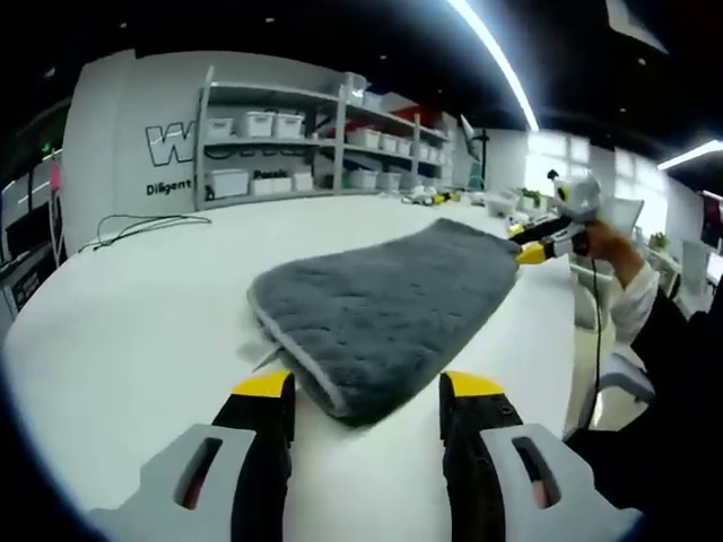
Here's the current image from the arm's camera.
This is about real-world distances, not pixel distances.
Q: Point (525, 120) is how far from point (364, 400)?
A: 616 centimeters.
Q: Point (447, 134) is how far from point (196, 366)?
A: 539 centimeters.
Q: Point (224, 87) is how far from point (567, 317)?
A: 254 centimeters.
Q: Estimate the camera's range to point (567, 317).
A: 20 centimeters.
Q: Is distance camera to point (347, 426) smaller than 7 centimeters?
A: No.
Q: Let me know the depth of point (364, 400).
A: 11 centimeters.
